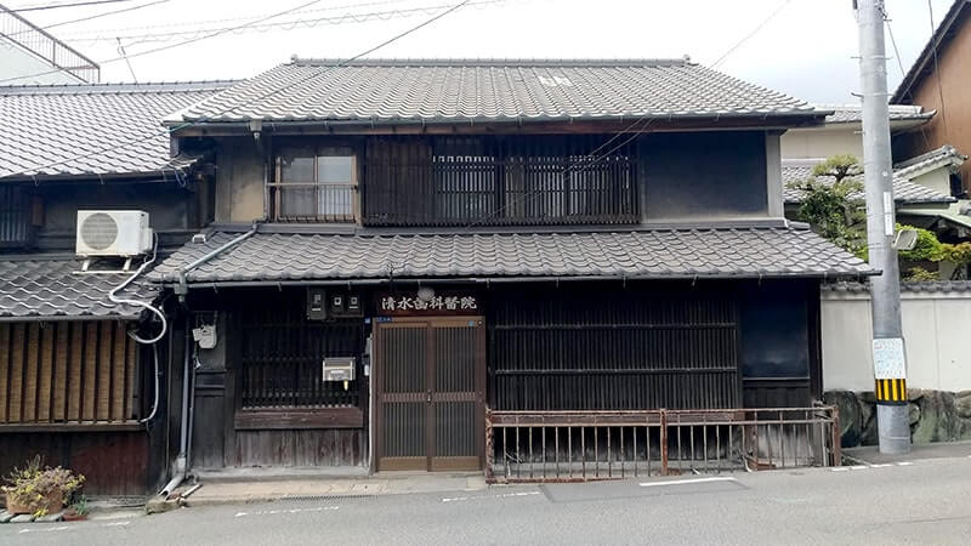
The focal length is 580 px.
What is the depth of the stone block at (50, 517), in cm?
776.2
